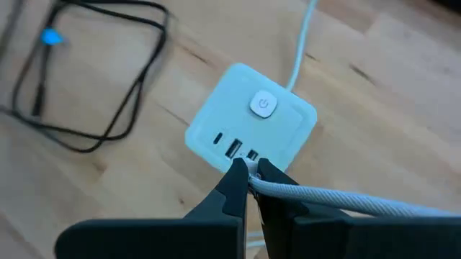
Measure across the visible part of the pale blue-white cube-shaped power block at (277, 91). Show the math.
Actual size ≈ 6.2 cm
Edges: (236, 63), (316, 119)
Size in the image = √((316 - 236)² + (119 - 63)²) = 98 px
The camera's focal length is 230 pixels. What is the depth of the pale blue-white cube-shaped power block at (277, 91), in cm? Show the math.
Depth = focal length · actual size / size in the image = 230 · 6.2 / 98 = 14.6 cm
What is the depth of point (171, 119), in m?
0.249
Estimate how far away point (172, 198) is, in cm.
24.2
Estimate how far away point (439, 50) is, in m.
0.208
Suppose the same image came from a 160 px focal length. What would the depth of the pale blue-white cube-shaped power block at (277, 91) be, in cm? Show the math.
Depth = focal length · actual size / size in the image = 160 · 6.2 / 98 = 10.1 cm
